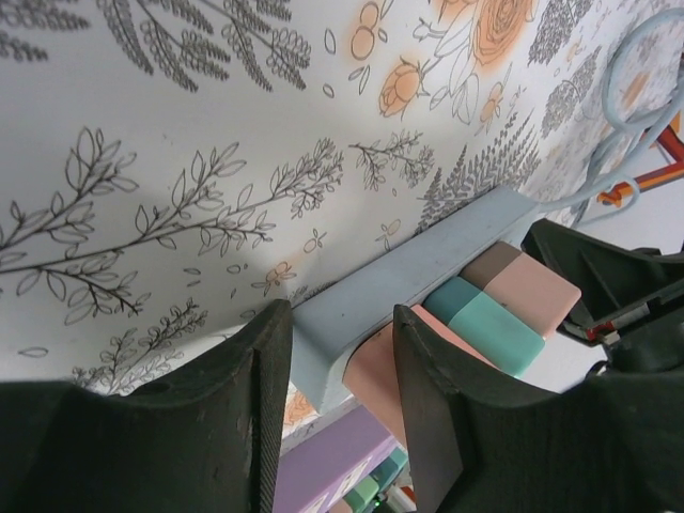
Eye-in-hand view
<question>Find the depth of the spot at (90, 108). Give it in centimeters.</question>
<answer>7.0</answer>
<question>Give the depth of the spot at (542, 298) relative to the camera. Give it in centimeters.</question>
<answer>18.6</answer>
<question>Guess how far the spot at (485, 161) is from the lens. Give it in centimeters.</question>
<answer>21.9</answer>
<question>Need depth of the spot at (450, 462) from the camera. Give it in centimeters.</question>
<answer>6.2</answer>
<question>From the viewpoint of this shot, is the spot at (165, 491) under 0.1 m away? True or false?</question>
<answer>true</answer>
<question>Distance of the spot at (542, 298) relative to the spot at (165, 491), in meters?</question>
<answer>0.176</answer>
